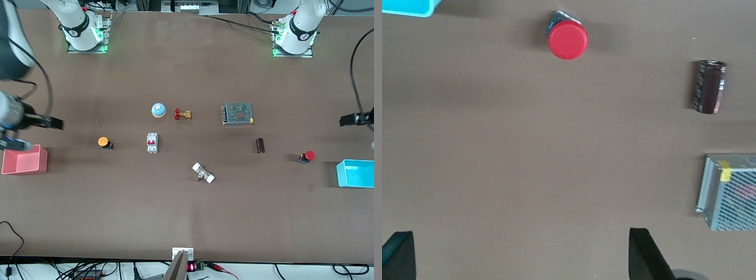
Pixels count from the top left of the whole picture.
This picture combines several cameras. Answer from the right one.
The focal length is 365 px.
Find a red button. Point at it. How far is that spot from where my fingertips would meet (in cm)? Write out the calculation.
Where the fingertips would meet: at (524, 238), depth ~ 16.4 cm
Red button: at (566, 39), depth ~ 36.9 cm
Forward = object depth - fingertip depth = 36.9 - 16.4 = 20.5 cm
Right of the fingertips ~ 3.1 cm
Down from the fingertips ~ -12.5 cm
Straight-line distance = sqrt(forward**2 + right**2 + down**2) = sqrt(20.5**2 + 3.1**2 + (-12.5)**2) = 24.2 cm
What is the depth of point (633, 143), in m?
0.496
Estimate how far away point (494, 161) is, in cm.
50.4
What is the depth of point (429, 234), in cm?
55.0
